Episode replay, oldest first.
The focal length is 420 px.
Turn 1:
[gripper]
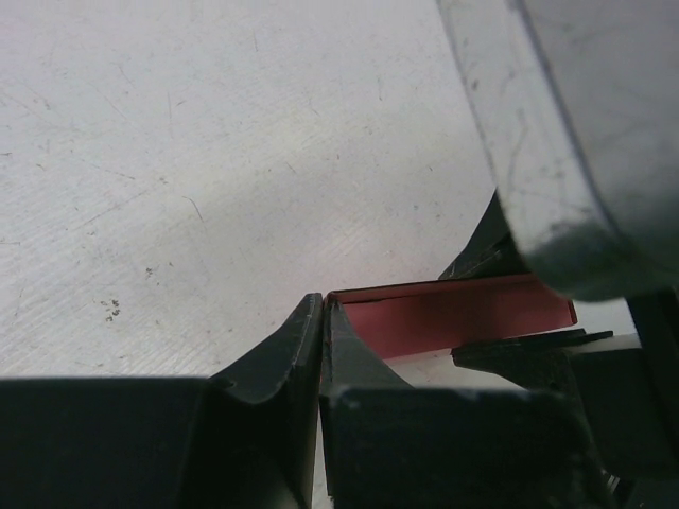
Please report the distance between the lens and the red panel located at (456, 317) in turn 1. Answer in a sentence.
The red panel located at (456, 317) in turn 1 sits about 178 mm away.
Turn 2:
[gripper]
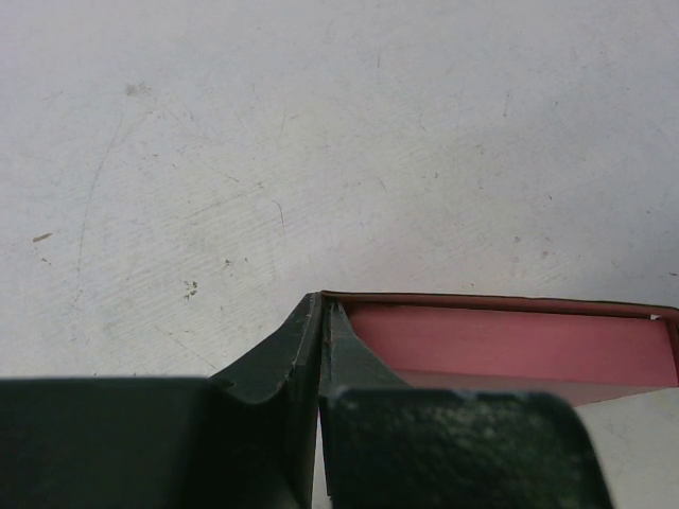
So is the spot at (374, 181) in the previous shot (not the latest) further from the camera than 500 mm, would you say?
no
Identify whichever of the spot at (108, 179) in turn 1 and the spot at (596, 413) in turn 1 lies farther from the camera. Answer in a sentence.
The spot at (108, 179) in turn 1, it's more distant.
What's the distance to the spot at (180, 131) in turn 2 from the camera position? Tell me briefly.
Estimated at 295 mm.
